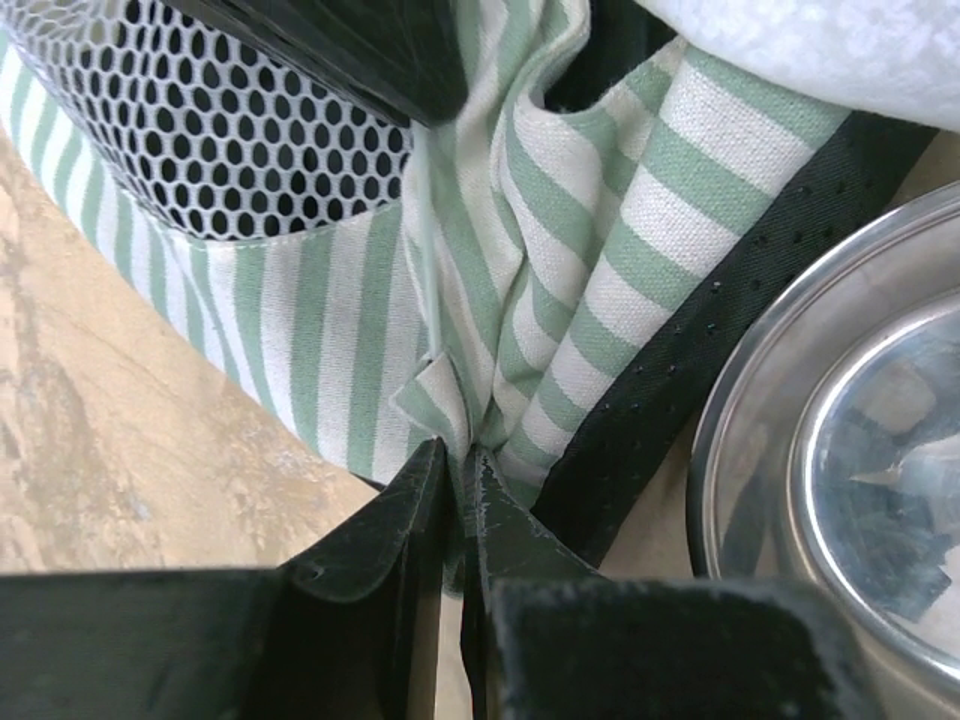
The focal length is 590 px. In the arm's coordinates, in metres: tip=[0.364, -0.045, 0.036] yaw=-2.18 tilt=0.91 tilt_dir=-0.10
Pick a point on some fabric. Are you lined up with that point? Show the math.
Fabric: at (878, 56)
Spot straight below the gripper: (499, 445)
Gap right in the image ≈ 0.085 m
Gap up in the image ≈ 0.073 m
Image right, in the arm's axes = (cos(yaw), sin(yaw)) = (cos(-2.18), sin(-2.18)) = (-0.572, -0.820)
Image up, in the arm's axes = (-sin(yaw), cos(yaw)) = (0.820, -0.572)
Move = gap right * image right + gap up * image up = 0.085 * (-0.572, -0.820) + 0.073 * (0.820, -0.572) = (0.011, -0.111) m
New position = tip + move = (0.364, -0.045) + (0.011, -0.111) = (0.375, -0.156) m
Length of the move = sqrt(0.011^2 + (-0.111)^2) = 0.112 m
Lined up (within 0.02 m)? 0.112 >= 0.02, so no
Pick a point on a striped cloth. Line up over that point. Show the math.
Striped cloth: at (585, 221)
Spot straight below the gripper: (499, 445)
Gap right in the image ≈ 0.035 m
Gap up in the image ≈ 0.056 m
Image right, in the arm's axes = (cos(yaw), sin(yaw)) = (cos(-2.18), sin(-2.18)) = (-0.572, -0.820)
Image up, in the arm's axes = (-sin(yaw), cos(yaw)) = (0.820, -0.572)
Move = gap right * image right + gap up * image up = 0.035 * (-0.572, -0.820) + 0.056 * (0.820, -0.572) = (0.026, -0.061) m
New position = tip + move = (0.364, -0.045) + (0.026, -0.061) = (0.390, -0.106) m
Length of the move = sqrt(0.026^2 + (-0.061)^2) = 0.066 m
Already lined up (within 0.02 m)? 0.066 >= 0.02, so no
